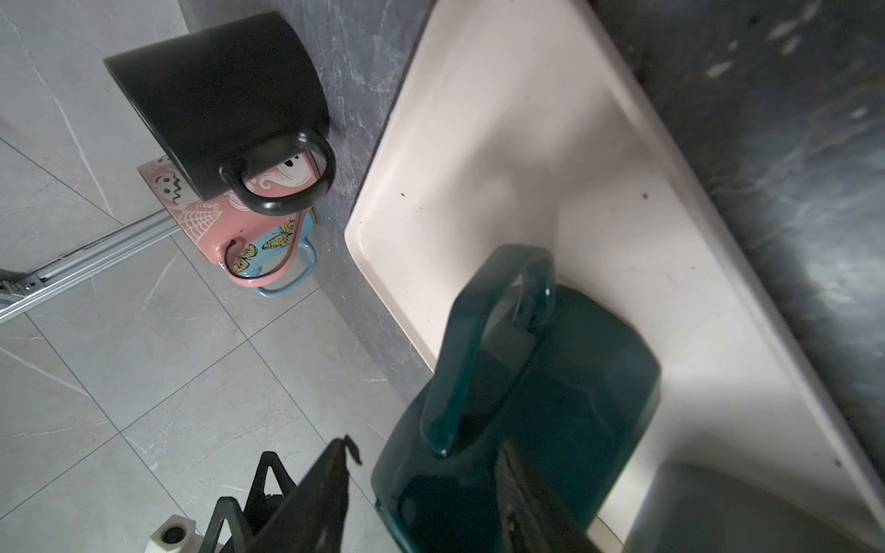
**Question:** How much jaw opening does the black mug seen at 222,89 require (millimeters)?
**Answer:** 99 millimeters

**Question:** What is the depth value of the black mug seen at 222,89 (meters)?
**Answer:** 0.178 meters

